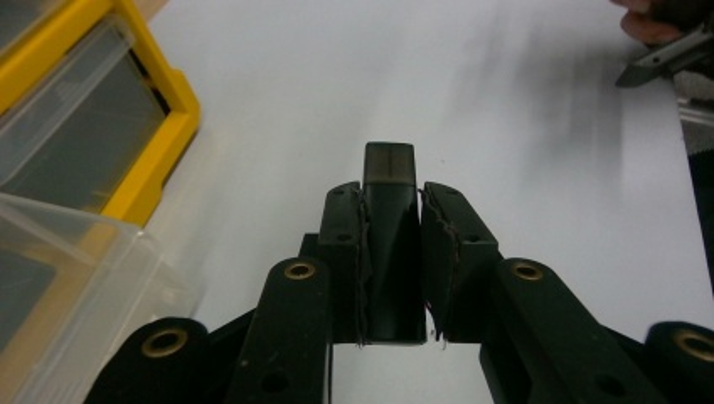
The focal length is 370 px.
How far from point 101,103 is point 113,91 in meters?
0.011

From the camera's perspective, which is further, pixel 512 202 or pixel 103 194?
pixel 512 202

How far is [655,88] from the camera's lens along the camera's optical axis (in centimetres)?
30.8

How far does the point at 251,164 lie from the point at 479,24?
25.9 centimetres

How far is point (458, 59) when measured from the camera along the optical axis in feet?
1.090

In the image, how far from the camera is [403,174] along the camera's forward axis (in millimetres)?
95

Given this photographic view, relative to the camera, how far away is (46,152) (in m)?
0.187

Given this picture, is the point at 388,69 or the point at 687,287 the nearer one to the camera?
the point at 687,287

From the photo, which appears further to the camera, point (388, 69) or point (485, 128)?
point (388, 69)

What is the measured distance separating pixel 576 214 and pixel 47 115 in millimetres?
316

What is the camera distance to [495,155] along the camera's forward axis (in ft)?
0.911

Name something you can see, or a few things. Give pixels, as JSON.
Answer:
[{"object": "clear drawer", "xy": [76, 278]}]

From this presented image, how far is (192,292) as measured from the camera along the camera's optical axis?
0.228 meters

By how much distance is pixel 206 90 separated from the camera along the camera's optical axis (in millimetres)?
320

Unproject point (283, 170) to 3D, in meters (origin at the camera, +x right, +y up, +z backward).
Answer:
(-0.055, 0.024, -0.275)

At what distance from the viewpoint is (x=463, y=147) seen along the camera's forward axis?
0.283 metres

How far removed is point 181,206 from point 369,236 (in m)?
0.214

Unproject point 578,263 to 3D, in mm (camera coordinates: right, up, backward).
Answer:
(143, -39, -234)
